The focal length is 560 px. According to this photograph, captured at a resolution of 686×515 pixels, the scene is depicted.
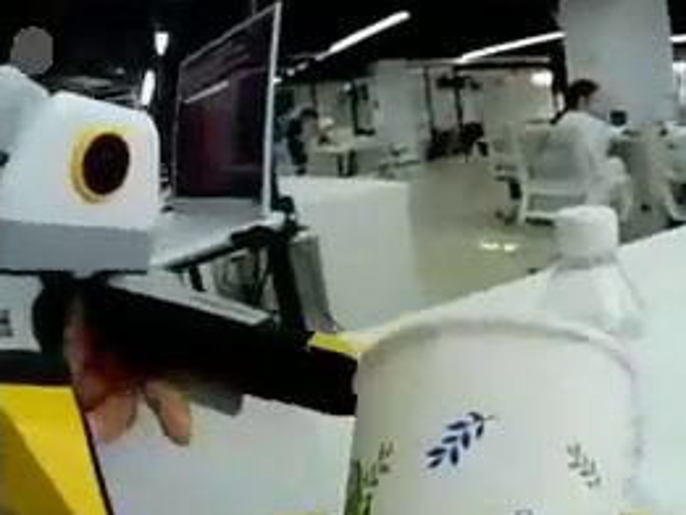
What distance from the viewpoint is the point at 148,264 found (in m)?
0.222

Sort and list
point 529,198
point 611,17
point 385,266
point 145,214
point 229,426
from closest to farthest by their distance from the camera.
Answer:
point 145,214 < point 229,426 < point 385,266 < point 529,198 < point 611,17

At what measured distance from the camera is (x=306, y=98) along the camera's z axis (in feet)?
17.839

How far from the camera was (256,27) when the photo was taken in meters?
0.625

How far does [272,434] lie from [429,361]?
0.382m

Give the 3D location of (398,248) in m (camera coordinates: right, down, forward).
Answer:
(0.216, -0.036, 2.167)

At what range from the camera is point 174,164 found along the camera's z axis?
2.887 ft

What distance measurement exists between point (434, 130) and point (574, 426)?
5.389 meters

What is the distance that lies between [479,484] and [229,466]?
369mm

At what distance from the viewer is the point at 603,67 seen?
4.759m

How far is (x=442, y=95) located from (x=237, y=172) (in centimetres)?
491.5

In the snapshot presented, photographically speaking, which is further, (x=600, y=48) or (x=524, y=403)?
(x=600, y=48)

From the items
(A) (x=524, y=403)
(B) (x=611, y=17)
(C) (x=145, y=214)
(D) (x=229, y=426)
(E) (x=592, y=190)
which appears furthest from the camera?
(B) (x=611, y=17)

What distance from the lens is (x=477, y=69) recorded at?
202.58 inches

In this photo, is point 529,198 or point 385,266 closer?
point 385,266

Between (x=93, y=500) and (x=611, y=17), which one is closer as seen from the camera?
(x=93, y=500)

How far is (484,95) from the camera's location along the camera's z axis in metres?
5.133

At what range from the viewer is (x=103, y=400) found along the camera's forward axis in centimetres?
20.3

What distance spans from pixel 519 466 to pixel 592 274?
192 millimetres

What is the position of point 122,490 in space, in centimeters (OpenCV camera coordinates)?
(-18.8, 18.2, 39.8)

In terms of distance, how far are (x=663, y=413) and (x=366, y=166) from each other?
5.174 metres

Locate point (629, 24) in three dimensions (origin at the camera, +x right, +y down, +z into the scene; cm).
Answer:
(270.1, -236.0, 458.2)

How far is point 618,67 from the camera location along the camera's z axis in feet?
15.448
